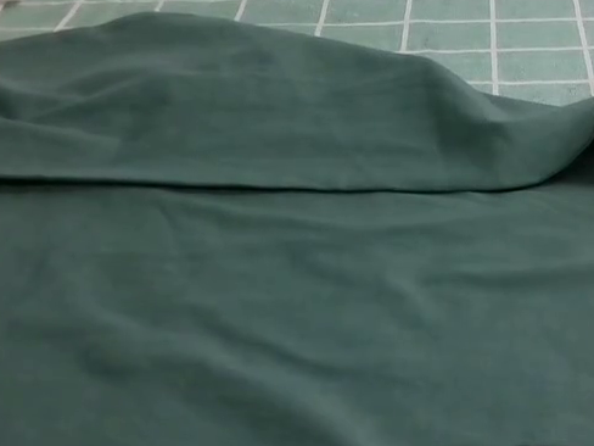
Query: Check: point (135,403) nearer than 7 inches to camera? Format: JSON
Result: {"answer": false}
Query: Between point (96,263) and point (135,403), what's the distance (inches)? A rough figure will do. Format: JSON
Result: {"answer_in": 3}
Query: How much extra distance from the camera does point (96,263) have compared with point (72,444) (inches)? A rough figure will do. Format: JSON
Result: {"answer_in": 3}
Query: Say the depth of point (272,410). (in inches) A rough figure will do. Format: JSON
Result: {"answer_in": 14}
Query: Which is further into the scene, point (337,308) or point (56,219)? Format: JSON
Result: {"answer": "point (56,219)"}
